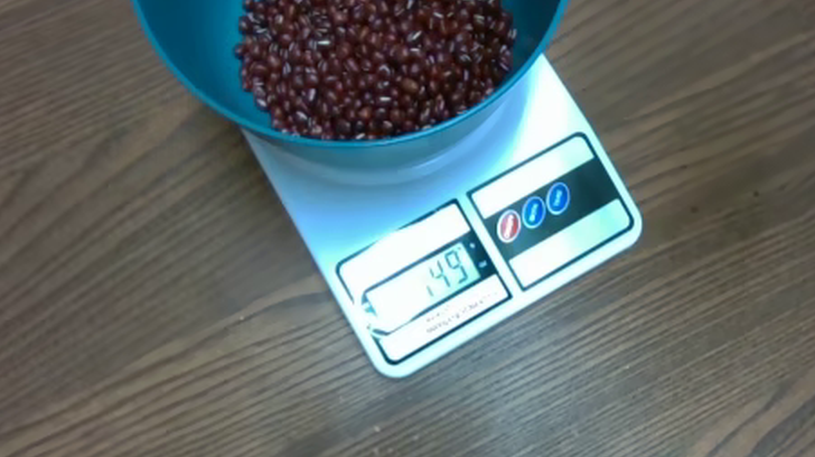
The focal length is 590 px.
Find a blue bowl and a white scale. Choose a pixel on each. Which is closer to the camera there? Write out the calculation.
Blue bowl: pixel (181, 49), depth ≈ 22.6 cm
White scale: pixel (499, 244), depth ≈ 29.0 cm
Depths: 22.6 < 29.0
Closer to the camera: blue bowl
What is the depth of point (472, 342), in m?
0.299
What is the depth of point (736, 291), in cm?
30.8
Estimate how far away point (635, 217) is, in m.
0.297
